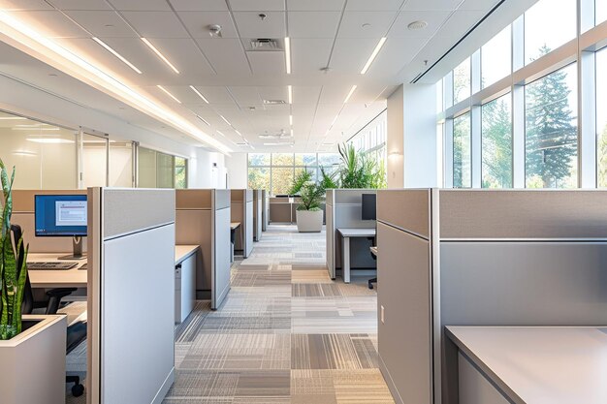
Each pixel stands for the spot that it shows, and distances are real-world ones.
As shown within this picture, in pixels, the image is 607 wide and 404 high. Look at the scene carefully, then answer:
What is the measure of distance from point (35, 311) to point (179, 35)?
9.74 ft

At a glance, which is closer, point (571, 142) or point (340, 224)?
point (571, 142)

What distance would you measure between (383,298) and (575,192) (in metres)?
1.12

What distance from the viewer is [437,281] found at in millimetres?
1343

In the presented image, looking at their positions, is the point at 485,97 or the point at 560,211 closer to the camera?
the point at 560,211

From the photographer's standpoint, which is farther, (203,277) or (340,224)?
(340,224)

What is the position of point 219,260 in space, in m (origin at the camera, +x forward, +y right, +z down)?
(3.50, -0.76, 0.53)

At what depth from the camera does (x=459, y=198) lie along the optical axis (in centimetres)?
136

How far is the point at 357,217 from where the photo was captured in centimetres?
490

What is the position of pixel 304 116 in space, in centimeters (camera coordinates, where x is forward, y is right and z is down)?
(845, 3, -188)

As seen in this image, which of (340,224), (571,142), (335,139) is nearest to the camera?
(571,142)

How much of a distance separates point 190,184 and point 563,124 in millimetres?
11197

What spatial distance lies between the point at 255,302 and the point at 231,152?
1247 cm

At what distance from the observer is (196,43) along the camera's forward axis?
14.0 feet

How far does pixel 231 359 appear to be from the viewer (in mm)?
2436

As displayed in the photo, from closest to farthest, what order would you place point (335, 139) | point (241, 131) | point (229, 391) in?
point (229, 391), point (241, 131), point (335, 139)

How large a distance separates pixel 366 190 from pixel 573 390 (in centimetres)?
399

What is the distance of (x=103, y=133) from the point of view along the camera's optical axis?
7195 mm

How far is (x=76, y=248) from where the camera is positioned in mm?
2641

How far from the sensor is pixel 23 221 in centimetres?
275

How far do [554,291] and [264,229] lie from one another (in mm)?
8624

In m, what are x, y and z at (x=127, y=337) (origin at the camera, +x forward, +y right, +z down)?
(1.53, -0.70, 0.54)

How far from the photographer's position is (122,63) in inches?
194
